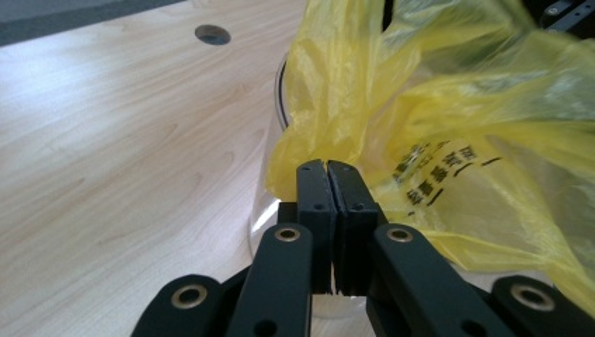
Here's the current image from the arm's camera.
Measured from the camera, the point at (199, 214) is 0.265 m away.
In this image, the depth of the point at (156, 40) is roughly 0.387 m.
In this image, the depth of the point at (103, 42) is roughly 0.357 m.
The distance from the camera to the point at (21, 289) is 0.201 m.
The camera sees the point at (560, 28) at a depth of 0.212 m.
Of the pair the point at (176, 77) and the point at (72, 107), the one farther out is the point at (176, 77).
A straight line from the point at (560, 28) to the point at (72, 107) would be 0.413 m long.
